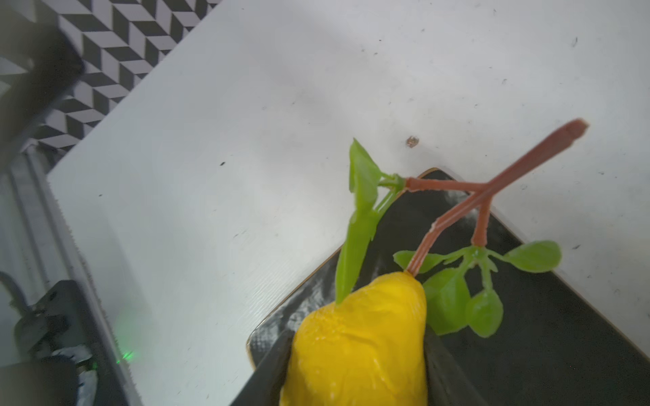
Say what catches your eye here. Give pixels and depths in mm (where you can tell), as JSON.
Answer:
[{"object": "lemon", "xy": [359, 337], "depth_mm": 72}, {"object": "leafy twig", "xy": [493, 186]}]

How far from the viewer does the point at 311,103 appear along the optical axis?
0.238 meters

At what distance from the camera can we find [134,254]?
0.776 ft

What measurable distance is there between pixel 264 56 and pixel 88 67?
22.7 centimetres

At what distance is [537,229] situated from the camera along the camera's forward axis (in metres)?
0.167

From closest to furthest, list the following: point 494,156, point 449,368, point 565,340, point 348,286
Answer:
1. point 449,368
2. point 348,286
3. point 565,340
4. point 494,156

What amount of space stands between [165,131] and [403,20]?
29.3 cm

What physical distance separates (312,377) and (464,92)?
0.235m

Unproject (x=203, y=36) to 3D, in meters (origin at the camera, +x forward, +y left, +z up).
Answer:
(0.304, 0.175, 0.211)

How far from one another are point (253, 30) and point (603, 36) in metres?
0.350

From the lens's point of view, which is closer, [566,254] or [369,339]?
[369,339]

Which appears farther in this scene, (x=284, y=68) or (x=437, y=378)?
(x=284, y=68)

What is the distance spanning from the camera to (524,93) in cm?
19.5

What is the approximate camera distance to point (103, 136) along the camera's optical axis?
291mm

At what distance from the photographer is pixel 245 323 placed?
195 millimetres

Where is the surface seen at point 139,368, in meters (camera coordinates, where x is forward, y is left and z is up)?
(0.204, 0.175, -0.137)

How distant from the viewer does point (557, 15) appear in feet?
0.677

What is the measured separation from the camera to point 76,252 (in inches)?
9.92
